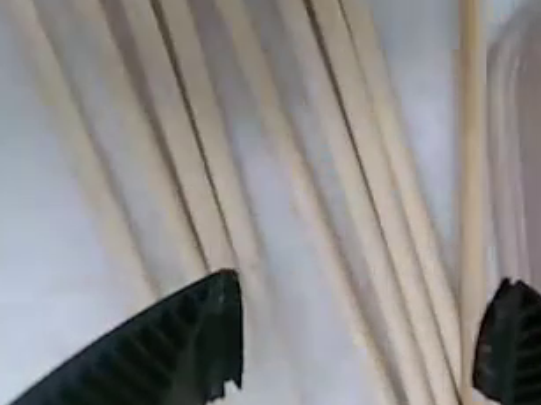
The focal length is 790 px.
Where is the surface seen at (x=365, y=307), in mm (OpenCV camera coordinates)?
(22, 24, 184)

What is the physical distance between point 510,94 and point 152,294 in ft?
0.30

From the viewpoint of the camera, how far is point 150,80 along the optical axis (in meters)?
0.17

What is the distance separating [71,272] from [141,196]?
0.02 m

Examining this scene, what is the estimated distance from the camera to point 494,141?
0.596ft

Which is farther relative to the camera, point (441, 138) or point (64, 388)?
point (441, 138)

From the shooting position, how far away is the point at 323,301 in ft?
0.60

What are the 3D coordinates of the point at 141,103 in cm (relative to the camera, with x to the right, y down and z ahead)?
(-2.7, -2.1, 16.7)

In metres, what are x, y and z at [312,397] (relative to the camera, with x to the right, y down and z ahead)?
(0.010, 0.045, 0.185)

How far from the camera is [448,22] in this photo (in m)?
0.18

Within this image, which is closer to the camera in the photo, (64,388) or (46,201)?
(64,388)

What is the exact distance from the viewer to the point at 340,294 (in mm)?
182

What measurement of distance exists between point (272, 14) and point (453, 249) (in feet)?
0.22

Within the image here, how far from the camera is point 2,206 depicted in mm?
166

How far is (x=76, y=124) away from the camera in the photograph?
6.51 inches

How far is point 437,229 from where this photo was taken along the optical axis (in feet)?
0.60

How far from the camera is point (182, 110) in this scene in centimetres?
16.9

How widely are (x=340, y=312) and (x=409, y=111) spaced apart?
0.05 meters

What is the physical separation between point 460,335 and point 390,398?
0.073 ft

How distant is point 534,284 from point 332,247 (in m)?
0.05

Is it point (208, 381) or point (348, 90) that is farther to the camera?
point (348, 90)
